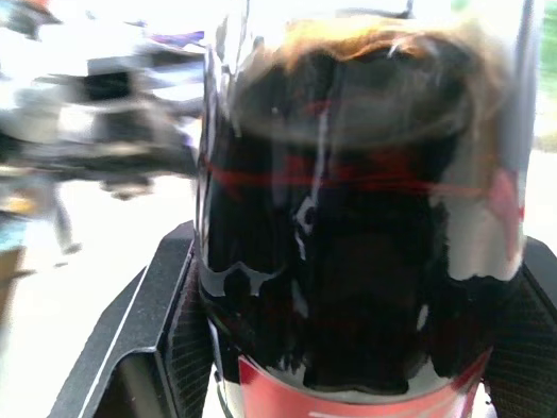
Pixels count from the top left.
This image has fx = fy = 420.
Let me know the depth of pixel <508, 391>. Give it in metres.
About 0.069 m.

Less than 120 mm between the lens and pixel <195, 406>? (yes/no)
Yes.

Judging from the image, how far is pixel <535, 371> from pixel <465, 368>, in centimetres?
About 1.0 cm.

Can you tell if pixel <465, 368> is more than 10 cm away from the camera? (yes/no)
No.

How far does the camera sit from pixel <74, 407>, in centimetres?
About 5.5 cm.

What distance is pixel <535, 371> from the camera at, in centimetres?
About 6.4 cm.

